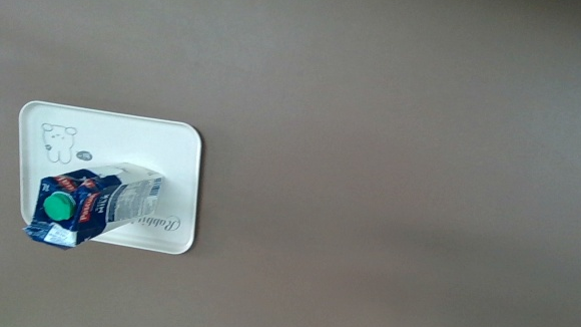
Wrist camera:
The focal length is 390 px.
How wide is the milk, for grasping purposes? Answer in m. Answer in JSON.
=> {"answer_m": 0.090}
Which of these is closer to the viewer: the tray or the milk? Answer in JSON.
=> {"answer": "milk"}
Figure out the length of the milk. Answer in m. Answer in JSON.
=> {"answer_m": 0.192}
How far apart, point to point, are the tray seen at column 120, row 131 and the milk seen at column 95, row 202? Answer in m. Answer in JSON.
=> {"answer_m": 0.188}
